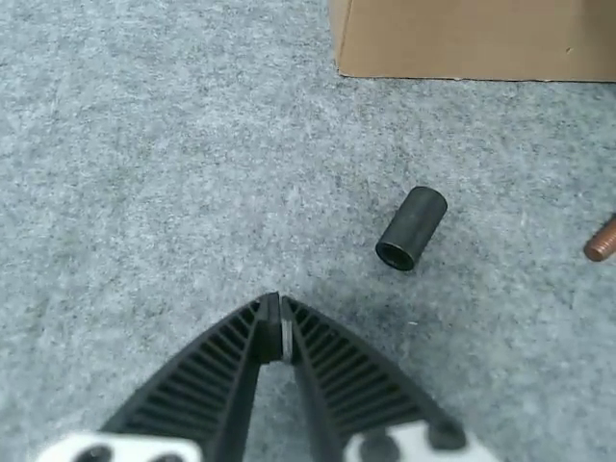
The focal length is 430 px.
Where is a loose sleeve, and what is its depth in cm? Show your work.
Location: (413, 228)
Endpoints: (389, 266), (433, 190)
Span in pixels = sqrt((433 - 389)**2 + (266 - 190)**2) = 88 px
True span ~ 3.8 cm
Distance from the camera = focal length * true span / span in pixels = 430 * 3.8 / 88 = 18.6 cm
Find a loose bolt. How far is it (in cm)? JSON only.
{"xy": [602, 240], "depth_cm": 19.3}
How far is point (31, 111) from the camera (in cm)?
20.9
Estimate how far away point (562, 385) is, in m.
0.170
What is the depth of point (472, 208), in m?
0.203
